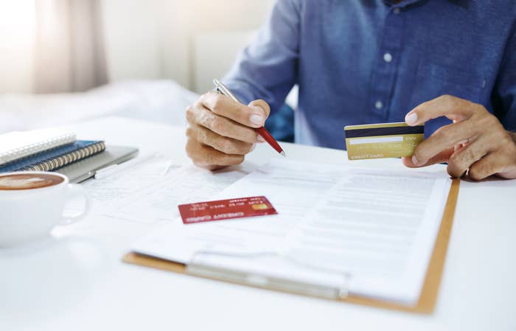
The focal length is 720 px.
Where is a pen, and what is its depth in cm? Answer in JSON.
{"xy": [259, 130], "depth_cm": 78.6}
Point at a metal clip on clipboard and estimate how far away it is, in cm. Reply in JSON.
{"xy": [264, 279], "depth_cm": 52.9}
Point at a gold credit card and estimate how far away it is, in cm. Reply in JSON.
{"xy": [382, 140], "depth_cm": 74.5}
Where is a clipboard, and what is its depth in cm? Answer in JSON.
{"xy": [426, 291], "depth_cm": 51.3}
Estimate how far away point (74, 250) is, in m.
0.588
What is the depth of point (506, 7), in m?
1.003
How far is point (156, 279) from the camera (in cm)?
54.0
